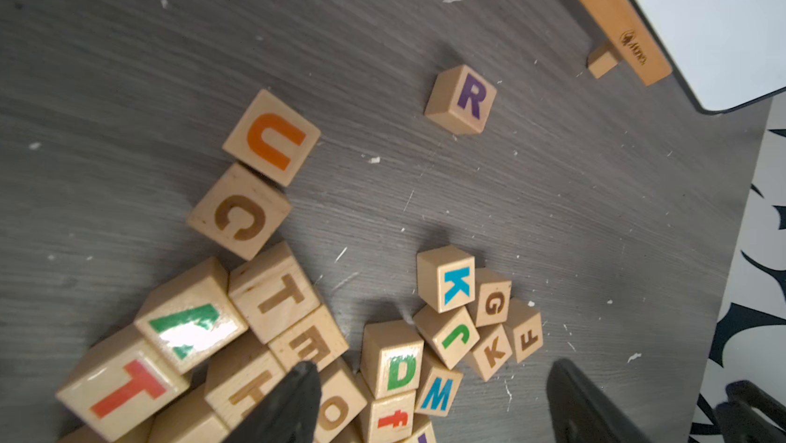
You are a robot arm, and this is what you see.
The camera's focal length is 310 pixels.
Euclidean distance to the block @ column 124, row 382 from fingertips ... 12.1 centimeters
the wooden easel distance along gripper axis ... 19.8 centimeters
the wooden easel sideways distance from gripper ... 15.4 centimeters to the right
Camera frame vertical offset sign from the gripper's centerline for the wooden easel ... up
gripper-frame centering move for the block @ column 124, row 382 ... 11.7 centimeters to the left / 2.5 centimeters down
